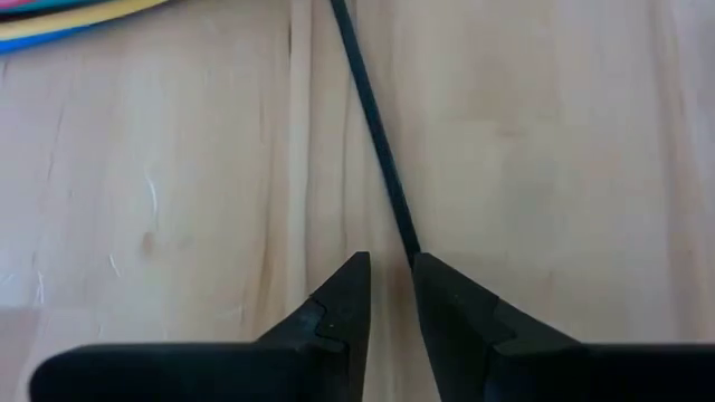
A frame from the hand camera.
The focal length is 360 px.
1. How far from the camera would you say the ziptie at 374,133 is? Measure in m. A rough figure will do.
0.12 m
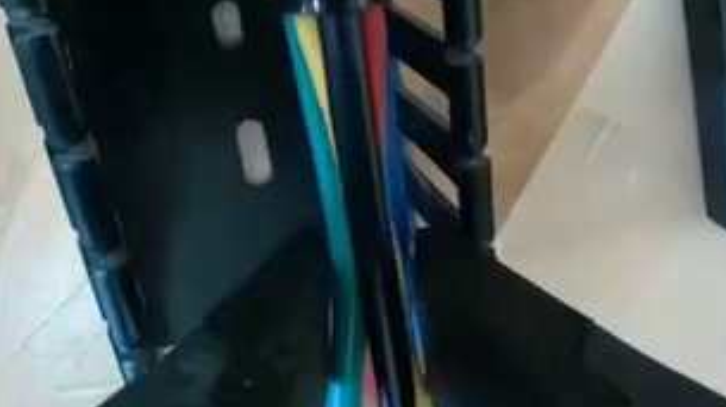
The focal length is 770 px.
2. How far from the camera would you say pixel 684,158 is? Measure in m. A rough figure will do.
0.17 m
